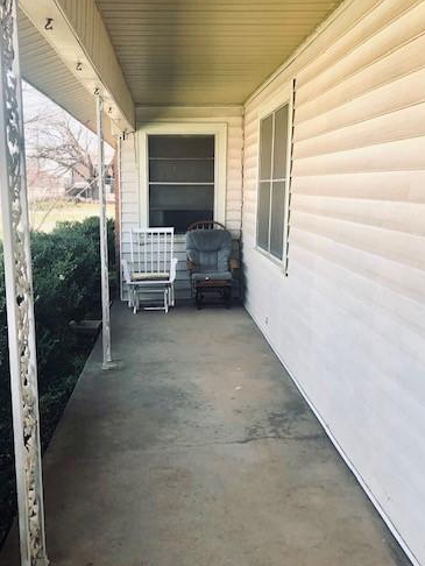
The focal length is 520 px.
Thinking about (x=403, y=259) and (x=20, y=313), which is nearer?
(x=20, y=313)

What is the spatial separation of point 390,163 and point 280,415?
6.14ft

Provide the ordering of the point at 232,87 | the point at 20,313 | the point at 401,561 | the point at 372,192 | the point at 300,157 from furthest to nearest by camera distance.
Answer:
the point at 232,87
the point at 300,157
the point at 372,192
the point at 401,561
the point at 20,313

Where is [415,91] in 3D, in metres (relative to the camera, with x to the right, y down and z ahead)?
(0.82, -0.78, 2.19)

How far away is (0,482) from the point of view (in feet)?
8.77

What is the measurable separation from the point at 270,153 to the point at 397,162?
3012mm

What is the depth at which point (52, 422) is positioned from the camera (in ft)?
11.6

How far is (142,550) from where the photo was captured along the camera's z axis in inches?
86.2

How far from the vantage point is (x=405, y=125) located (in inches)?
89.5

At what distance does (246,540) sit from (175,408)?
145 cm

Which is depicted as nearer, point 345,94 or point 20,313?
point 20,313

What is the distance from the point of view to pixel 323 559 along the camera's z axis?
2168 millimetres

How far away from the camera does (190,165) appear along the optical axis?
279 inches

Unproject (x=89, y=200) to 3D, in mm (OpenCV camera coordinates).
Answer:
(-2642, -1755, 11108)

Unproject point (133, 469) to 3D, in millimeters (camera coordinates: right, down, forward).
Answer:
(-431, 1016, 2822)

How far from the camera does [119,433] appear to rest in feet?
10.6

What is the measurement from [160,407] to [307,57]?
271cm

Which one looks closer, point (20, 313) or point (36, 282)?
point (20, 313)

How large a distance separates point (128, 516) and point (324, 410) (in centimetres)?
148

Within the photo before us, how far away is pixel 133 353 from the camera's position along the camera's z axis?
4869 millimetres

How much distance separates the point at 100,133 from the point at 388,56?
2167 millimetres

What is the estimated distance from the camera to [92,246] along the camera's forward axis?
6.27 m

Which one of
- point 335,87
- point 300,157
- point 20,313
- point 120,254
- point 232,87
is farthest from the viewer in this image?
point 120,254
